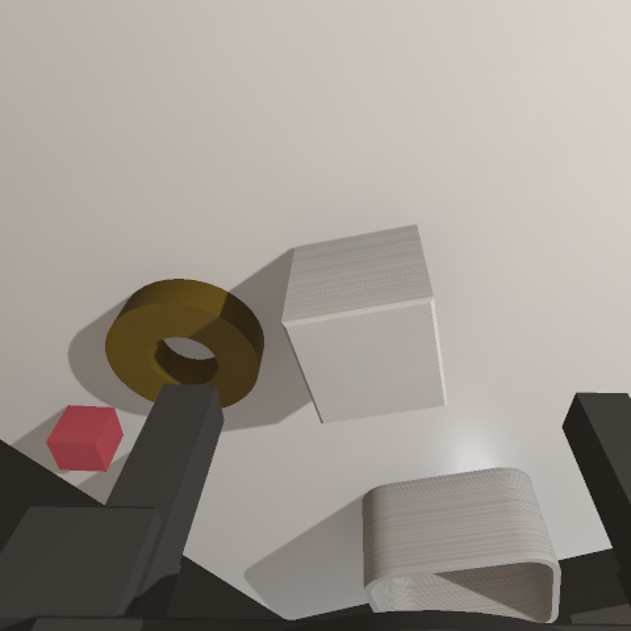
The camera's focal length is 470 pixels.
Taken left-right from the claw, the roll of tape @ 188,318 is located 9 centimeters to the left.
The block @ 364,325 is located 5 centimeters from the end effector's fingertips.
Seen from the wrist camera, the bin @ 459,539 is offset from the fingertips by 5 centimeters to the right.
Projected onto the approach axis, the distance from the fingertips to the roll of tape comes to 8 centimeters.
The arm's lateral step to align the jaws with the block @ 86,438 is 16 centimeters to the left.
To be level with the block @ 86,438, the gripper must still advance 8 centimeters.
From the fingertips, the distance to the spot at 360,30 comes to 13 centimeters.
